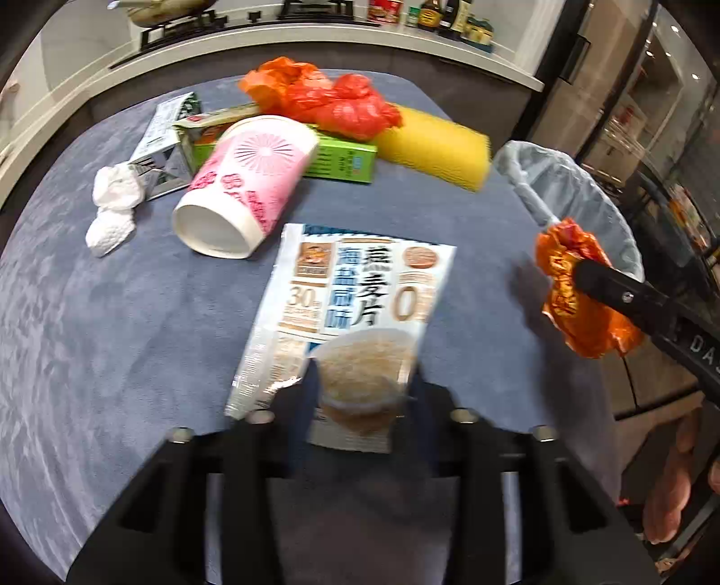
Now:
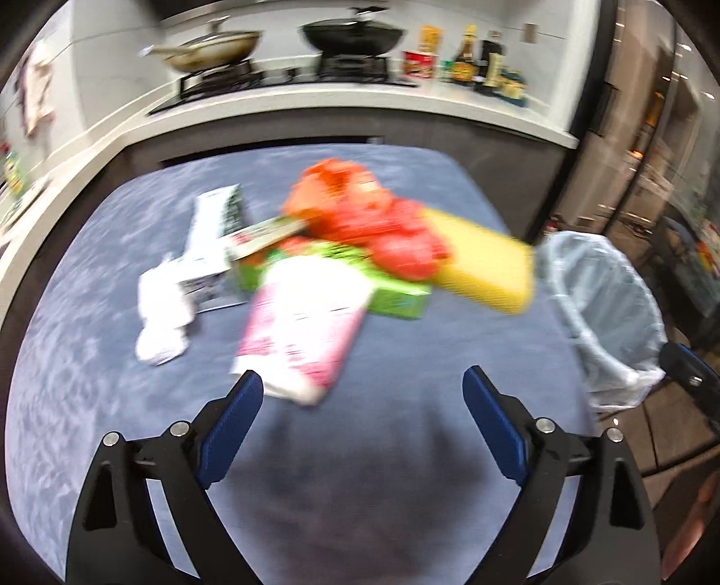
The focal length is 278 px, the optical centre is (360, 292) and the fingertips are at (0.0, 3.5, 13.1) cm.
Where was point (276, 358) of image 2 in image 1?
[215, 187]
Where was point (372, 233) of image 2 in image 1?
[321, 103]
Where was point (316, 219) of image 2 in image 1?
[268, 101]
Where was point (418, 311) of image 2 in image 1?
[370, 175]
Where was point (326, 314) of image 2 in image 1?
[268, 153]
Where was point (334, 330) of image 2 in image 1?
[276, 166]
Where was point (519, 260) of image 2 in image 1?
[476, 142]
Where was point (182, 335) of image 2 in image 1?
[130, 219]
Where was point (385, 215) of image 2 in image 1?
[334, 87]
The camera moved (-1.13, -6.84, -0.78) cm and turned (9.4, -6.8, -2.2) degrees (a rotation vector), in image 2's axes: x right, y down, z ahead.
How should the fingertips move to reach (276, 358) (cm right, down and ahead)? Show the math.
Match in image 1: (215, 187)
Lens distortion: too large to triangulate
Depth by eye ~ 13.8 cm
Right of the camera ~ -4.4 cm
Down from the camera ~ 3.5 cm
Offset = (right, down, depth) - fingertips = (-4.4, 3.5, 13.8) - (0.0, 3.5, 13.1) = (-4.4, 0.0, 0.7) cm
Between the fingers? maybe
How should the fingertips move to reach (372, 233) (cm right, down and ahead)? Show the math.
Match in image 1: (321, 103)
Lens distortion: too large to triangulate
Depth by eye ~ 19.9 cm
Right of the camera = (x - centre x) * depth / focal length = (372 - 360) * 19.9 / 278 = 0.9 cm
Down from the camera = (y - centre y) * depth / focal length = (233 - 292) * 19.9 / 278 = -4.2 cm
Offset = (right, down, depth) - fingertips = (0.9, -4.2, 19.9) - (0.0, 3.5, 13.1) = (0.9, -7.7, 6.8) cm
Between the fingers? no
